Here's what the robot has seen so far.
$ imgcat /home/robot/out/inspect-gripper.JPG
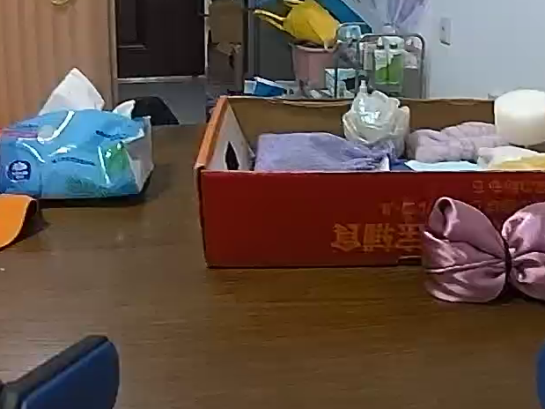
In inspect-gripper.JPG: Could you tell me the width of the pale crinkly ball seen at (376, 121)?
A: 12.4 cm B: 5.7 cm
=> B
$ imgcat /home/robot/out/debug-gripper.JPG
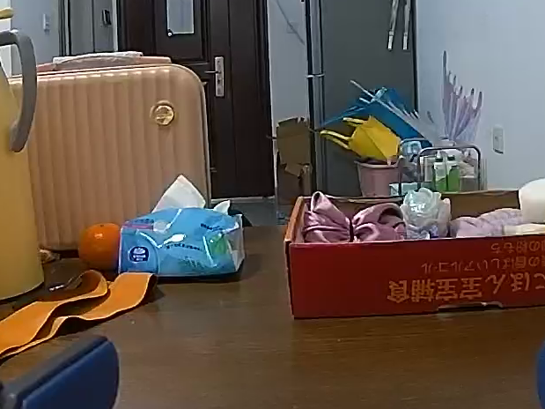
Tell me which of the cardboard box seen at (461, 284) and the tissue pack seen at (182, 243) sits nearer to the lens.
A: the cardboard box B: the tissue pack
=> A
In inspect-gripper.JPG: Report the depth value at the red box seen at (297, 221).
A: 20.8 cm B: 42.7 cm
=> B
